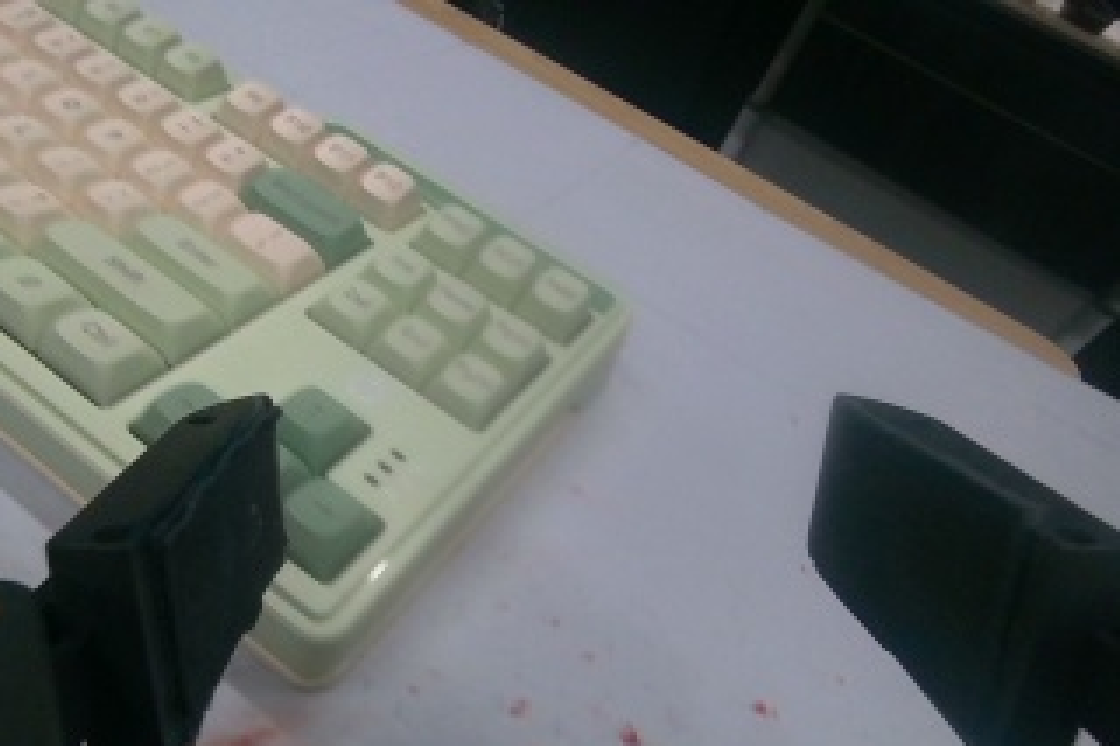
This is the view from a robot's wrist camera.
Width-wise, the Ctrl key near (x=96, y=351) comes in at 0.9 in.
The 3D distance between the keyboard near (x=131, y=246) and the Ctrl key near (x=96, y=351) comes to 1.7 in.
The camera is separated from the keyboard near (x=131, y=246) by 7.7 in.
